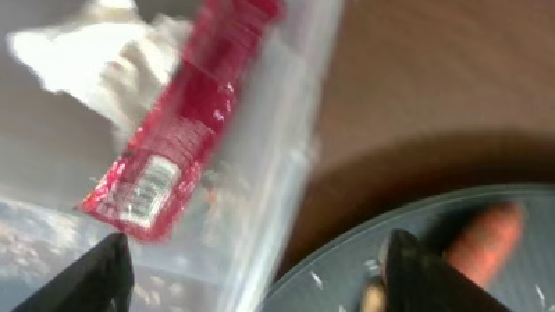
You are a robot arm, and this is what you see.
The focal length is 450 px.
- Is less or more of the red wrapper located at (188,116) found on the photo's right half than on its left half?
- Less.
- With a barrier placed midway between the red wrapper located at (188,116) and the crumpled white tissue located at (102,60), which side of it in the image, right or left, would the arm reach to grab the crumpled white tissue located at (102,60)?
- Left.
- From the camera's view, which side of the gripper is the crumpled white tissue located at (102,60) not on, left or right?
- Right.
